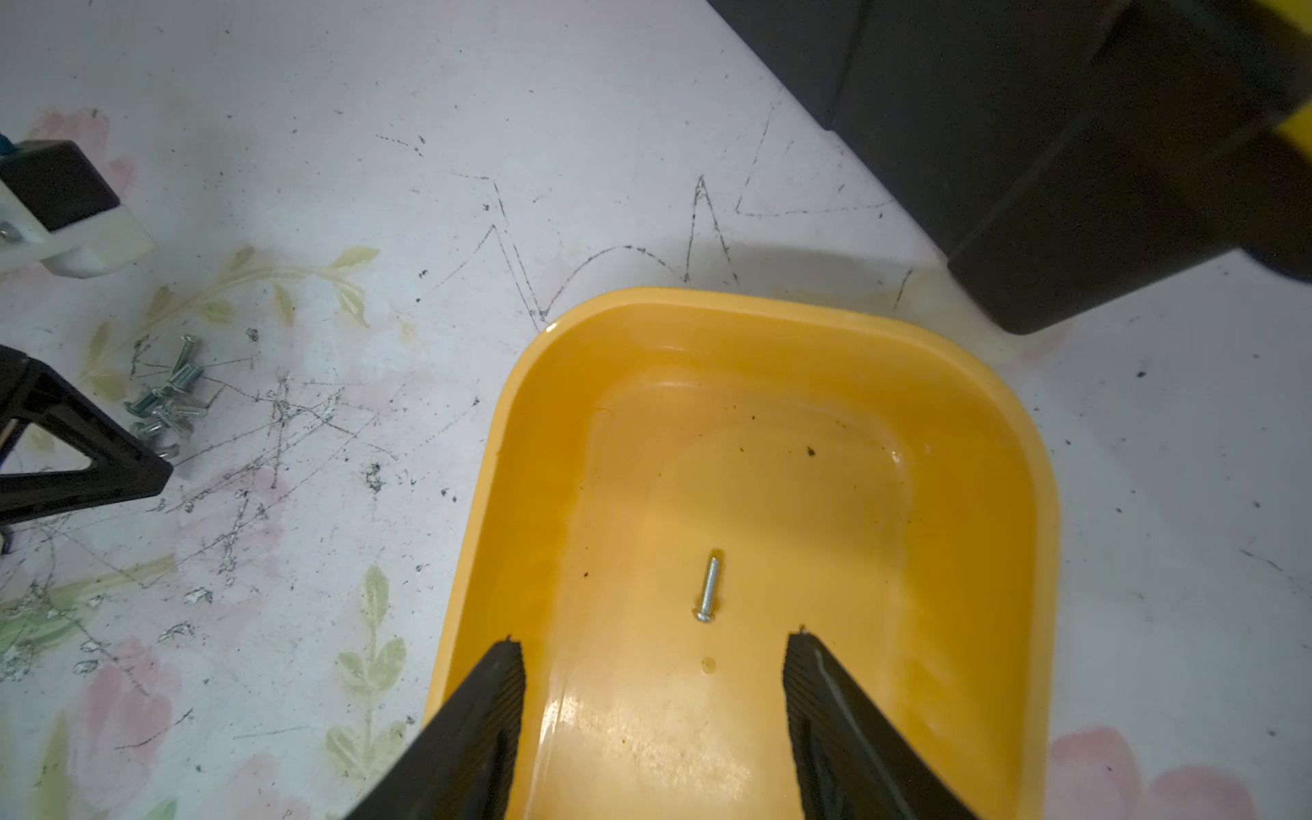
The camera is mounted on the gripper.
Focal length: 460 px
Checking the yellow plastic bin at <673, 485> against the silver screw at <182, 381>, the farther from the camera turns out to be the silver screw.
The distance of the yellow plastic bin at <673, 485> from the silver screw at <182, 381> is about 0.280 meters.
